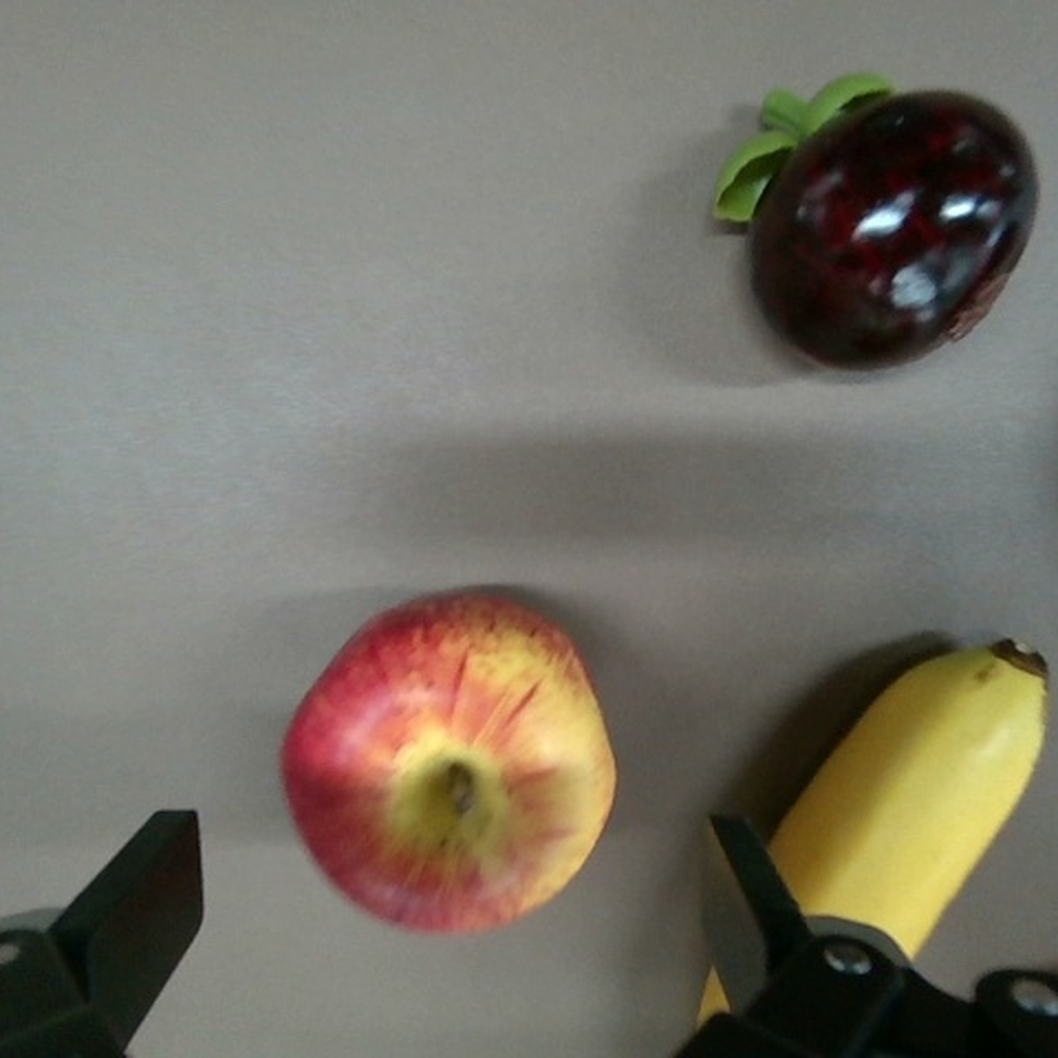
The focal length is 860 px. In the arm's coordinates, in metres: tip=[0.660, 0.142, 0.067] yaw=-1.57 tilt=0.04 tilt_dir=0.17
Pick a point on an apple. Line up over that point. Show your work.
Apple: at (446, 750)
Going straight down, the gripper lands at: (456, 829)
Offset right in the picture ~ -0.001 m
Offset up in the picture ~ 0.018 m
Picture right, in the arm's axes = (cos(yaw), sin(yaw)) = (cos(-1.57), sin(-1.57)) = (0.001, -1.000)
Picture up, in the arm's axes = (-sin(yaw), cos(yaw)) = (1.000, 0.001)
Move = offset right * picture right + offset up * picture up = -0.001 * (0.001, -1.000) + 0.018 * (1.000, 0.001) = (0.018, 0.001) m
Goal = tip + move = (0.660, 0.142) + (0.018, 0.001) = (0.678, 0.143) m
Length of the move = sqrt(0.018**2 + 0.001**2) = 0.018 m
Lined up before moving (within 0.02 m)? 0.018 < 0.02, so yes
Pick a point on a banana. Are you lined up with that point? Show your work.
Banana: at (878, 847)
Going straight down, the gripper lands at: (456, 829)
Offset right in the picture ~ 0.100 m
Offset up in the picture ~ -0.016 m
Picture right, in the arm's axes = (cos(yaw), sin(yaw)) = (cos(-1.57), sin(-1.57)) = (0.001, -1.000)
Picture up, in the arm's axes = (-sin(yaw), cos(yaw)) = (1.000, 0.001)
Move = offset right * picture right + offset up * picture up = 0.100 * (0.001, -1.000) + (-0.016) * (1.000, 0.001) = (-0.016, -0.100) m
Goal = tip + move = (0.660, 0.142) + (-0.016, -0.100) = (0.644, 0.042) m
Length of the move = sqrt((-0.016)**2 + (-0.100)**2) = 0.101 m
Lined up (within 0.02 m)? 0.101 >= 0.02, so no
